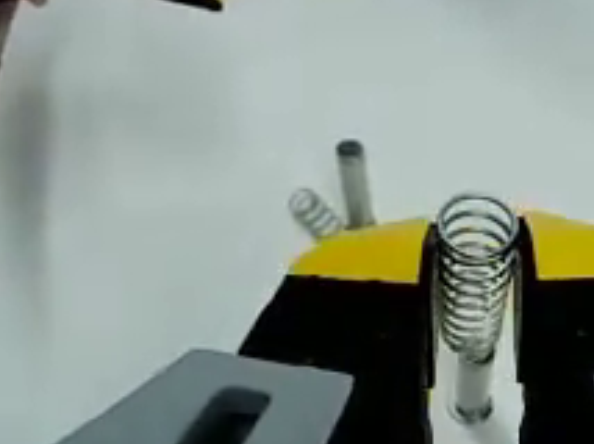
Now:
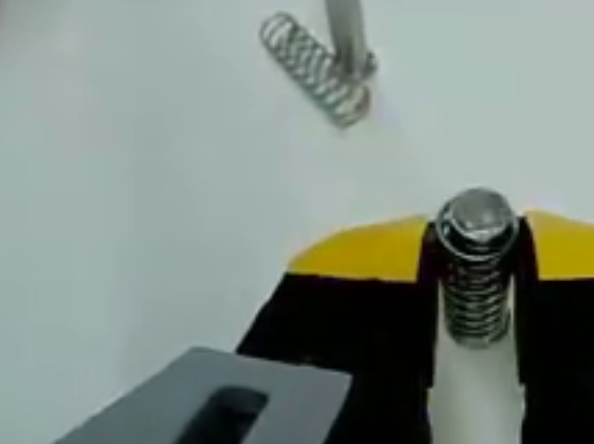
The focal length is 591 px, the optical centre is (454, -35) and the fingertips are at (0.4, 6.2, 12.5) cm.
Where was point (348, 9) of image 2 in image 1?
[361, 202]
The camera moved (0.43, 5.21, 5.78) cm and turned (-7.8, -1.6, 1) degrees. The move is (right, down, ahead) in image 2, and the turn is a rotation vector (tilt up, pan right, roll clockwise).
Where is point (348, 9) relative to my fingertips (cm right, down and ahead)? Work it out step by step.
In image 1: (361, 202)
Lens distortion: too large to triangulate
Estimated depth ≈ 19.3 cm
Right of the camera = (x − centre x) × depth ÷ focal length = (348 − 454) × 19.3 ÷ 591 = -3.5 cm
Down from the camera = (y − centre y) × depth ÷ focal length = (9 − (-35)) × 19.3 ÷ 591 = 1.4 cm
From the fingertips = (right, down, depth) − fingertips = (-3.5, 1.4, 19.3) − (0.4, 6.2, 12.5) = (-3.9, -4.8, 6.8) cm
Between the fingers? no
